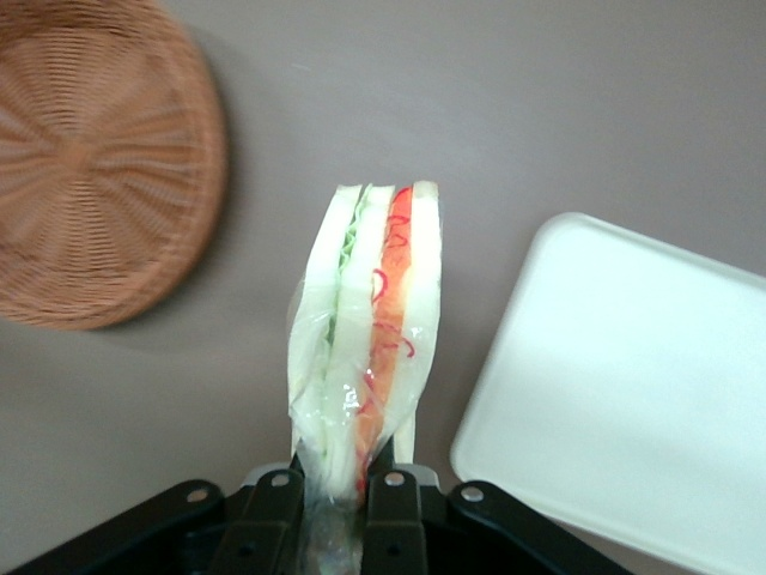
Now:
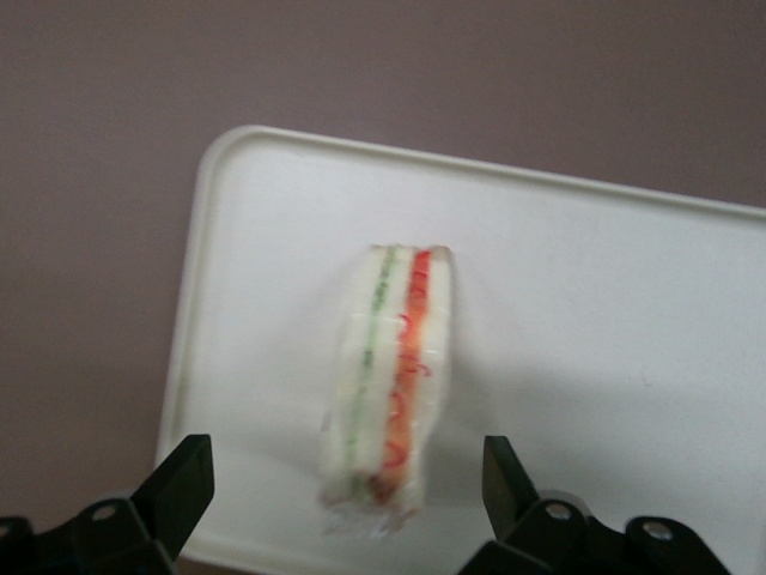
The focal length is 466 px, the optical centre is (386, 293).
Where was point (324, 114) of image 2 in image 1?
[625, 208]
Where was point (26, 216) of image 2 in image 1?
hidden
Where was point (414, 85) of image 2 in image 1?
[694, 200]
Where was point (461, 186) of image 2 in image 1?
[709, 276]
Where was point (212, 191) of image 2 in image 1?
[534, 248]
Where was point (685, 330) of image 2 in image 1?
out of view
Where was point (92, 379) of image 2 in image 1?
hidden
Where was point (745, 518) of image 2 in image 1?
out of view
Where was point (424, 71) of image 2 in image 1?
[704, 191]
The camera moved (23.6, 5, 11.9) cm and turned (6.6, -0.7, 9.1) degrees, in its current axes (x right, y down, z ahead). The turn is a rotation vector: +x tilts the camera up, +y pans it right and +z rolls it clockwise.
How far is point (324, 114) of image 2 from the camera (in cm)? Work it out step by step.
Same point in image 1: (625, 208)
Lens distortion: small
Without the rotation = (625, 208) rotated by (-6.6, 0.7, -9.1) degrees = (616, 225)
Disparity in x = 616 - 324 = 292 px
Pixels from centre = 616 - 386 = 230 px
Depth = (focal length · move right - pixels from centre · move ahead) / disparity = (466 · 23.6 - 230 · 11.9) / 292 = (10997.6 - 2737) / 292 = 8260.6 / 292 = 28.3 cm
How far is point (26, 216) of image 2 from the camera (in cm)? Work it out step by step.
Same point in image 1: hidden, so can't triangulate
Estimated depth ≈ 29.6 cm
